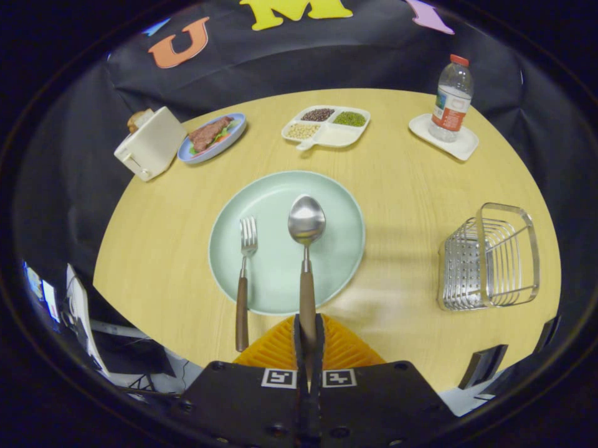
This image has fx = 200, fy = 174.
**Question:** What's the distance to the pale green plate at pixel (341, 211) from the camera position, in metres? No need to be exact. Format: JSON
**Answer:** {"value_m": 0.26}

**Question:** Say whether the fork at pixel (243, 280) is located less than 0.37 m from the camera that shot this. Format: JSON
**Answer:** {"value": true}

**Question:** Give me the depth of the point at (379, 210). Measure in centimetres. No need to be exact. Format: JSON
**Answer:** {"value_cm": 26}

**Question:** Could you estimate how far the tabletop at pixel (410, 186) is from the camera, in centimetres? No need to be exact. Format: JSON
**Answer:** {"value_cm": 26}

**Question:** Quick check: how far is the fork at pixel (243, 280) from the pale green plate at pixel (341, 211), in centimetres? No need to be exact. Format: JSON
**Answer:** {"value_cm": 16}

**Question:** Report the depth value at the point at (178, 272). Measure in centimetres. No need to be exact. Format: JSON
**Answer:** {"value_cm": 29}

